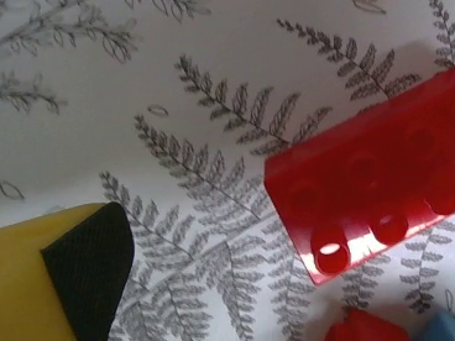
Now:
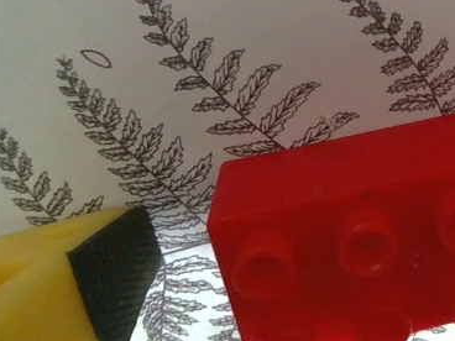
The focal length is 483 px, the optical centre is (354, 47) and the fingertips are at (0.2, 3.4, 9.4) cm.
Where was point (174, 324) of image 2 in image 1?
[244, 295]
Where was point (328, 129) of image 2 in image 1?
[314, 122]
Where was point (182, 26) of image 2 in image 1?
[206, 77]
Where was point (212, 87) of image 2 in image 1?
[233, 111]
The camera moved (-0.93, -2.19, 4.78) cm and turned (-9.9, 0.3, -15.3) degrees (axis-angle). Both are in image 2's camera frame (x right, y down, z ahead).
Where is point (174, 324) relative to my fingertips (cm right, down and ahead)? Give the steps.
In image 1: (244, 295)
Lens distortion: small
Without the rotation = (244, 295) rotated by (9.9, -0.3, 15.3) degrees = (201, 164)
Disparity in y = 164 − 324 = -160 px
Pixels from centre = 164 − 47 = 117 px
Depth = (focal length × move down − pixels from centre × move ahead) ÷ disparity = (483 × (-2.19) − 117 × 4.78) ÷ (-160) = (-1057.77 − 559.26) ÷ (-160) = -1617.03 ÷ (-160) = 10.1 cm
Right of the camera = (x − centre x) × depth ÷ focal length = (174 − 354) × 10.1 ÷ 483 = -3.8 cm
Down from the camera = (y − centre y) × depth ÷ focal length = (324 − 47) × 10.1 ÷ 483 = 5.8 cm
From the fingertips = (right, down, depth) − fingertips = (-3.8, 5.8, 10.1) − (0.2, 3.4, 9.4) = (-4.0, 2.4, 0.7) cm
If I closed now, would that point be between the fingertips? no
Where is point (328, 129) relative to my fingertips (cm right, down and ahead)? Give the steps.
In image 1: (314, 122)
Lens distortion: small
Without the rotation = (314, 122) rotated by (9.9, -0.3, 15.3) degrees = (305, 26)
Disparity in y = 26 − 129 = -103 px
Pixels from centre = 26 − 47 = -21 px
Depth = (focal length × move down − pixels from centre × move ahead) ÷ disparity = (483 × (-2.19) − (-21) × 4.78) ÷ (-103) = (-1057.77 − (-100.38)) ÷ (-103) = -957.39 ÷ (-103) = 9.3 cm
Right of the camera = (x − centre x) × depth ÷ focal length = (328 − 354) × 9.3 ÷ 483 = -0.5 cm
Down from the camera = (y − centre y) × depth ÷ focal length = (129 − 47) × 9.3 ÷ 483 = 1.6 cm
From the fingertips = (right, down, depth) − fingertips = (-0.5, 1.6, 9.3) − (0.2, 3.4, 9.4) = (-0.7, -1.8, -0.1) cm
If I closed now, would that point be between the fingertips? maybe
